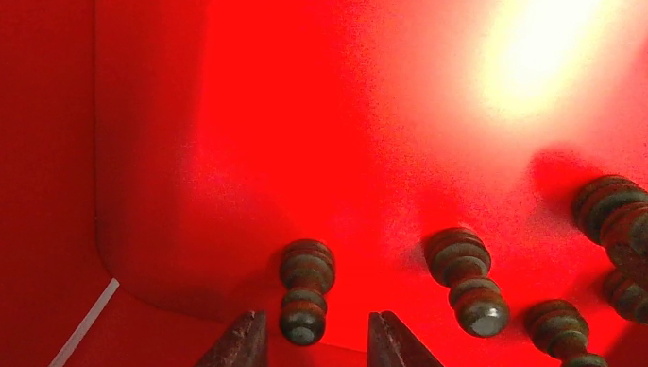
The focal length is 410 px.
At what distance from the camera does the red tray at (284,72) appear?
9.4cm.

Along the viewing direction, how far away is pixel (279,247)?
11.5cm.

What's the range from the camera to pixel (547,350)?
11.8cm.

